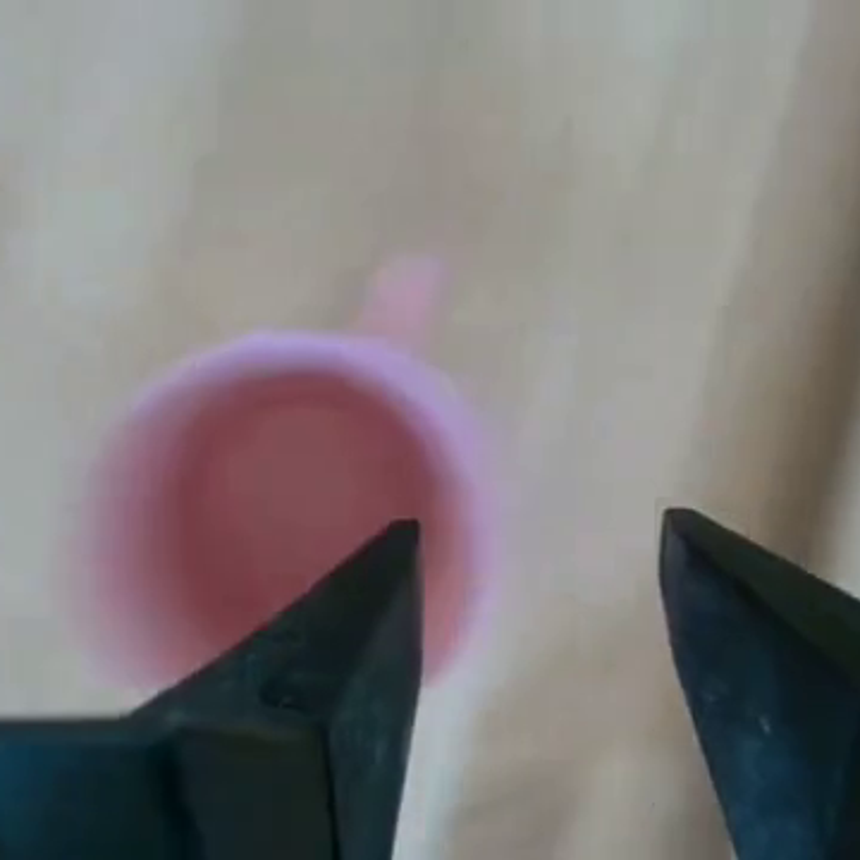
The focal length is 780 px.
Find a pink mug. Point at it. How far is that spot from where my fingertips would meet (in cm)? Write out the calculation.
Where the fingertips would meet: pixel (543, 566), depth: about 10.9 cm
Pink mug: pixel (297, 443), depth: about 25.3 cm
Ahead = object depth - fingertip depth = 25.3 - 10.9 = 14.4 cm
Right of the fingertips: about -6.6 cm
Down from the fingertips: about -1.5 cm
Distance = sqrt(ahead^2 + right^2 + down^2) = sqrt(14.4^2 + (-6.6)^2 + (-1.5)^2) = 15.9 cm
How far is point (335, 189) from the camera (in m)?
0.256
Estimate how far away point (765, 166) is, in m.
0.276
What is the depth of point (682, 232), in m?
0.272
